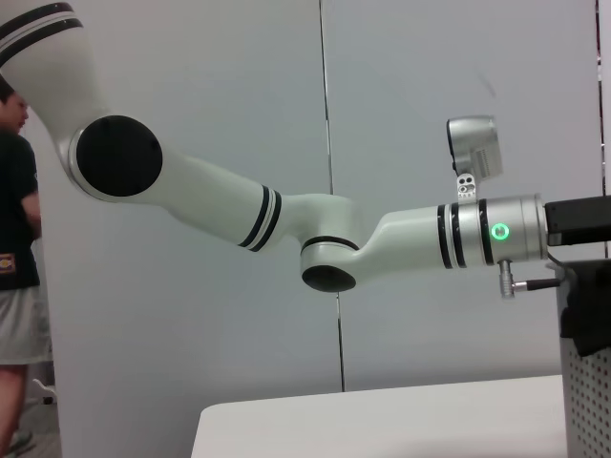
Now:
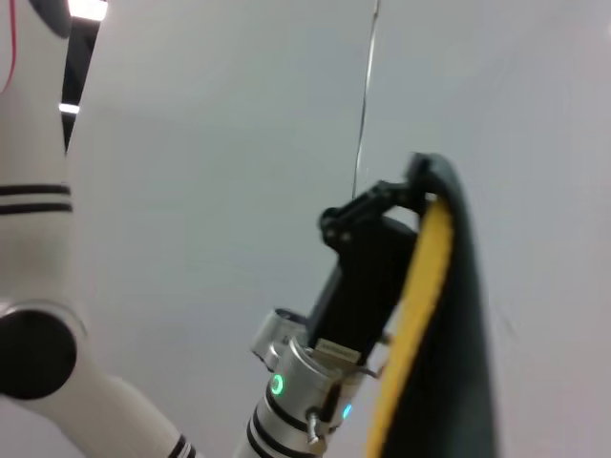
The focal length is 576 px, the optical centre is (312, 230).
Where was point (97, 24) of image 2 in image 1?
out of view
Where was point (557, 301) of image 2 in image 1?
[534, 57]
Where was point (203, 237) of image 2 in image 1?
[184, 64]
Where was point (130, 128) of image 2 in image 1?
out of view
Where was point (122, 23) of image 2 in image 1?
out of view
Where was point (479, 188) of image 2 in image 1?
out of view
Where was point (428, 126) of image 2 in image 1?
out of view
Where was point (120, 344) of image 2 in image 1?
hidden
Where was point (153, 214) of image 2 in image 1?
[129, 50]
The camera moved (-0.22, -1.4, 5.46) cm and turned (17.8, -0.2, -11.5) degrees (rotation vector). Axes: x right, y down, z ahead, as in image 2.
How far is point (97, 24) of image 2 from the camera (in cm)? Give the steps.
In image 1: out of view, so can't triangulate
Depth ≈ 86.1 cm
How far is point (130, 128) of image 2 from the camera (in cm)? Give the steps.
In image 1: out of view, so can't triangulate
Depth ≈ 83.0 cm
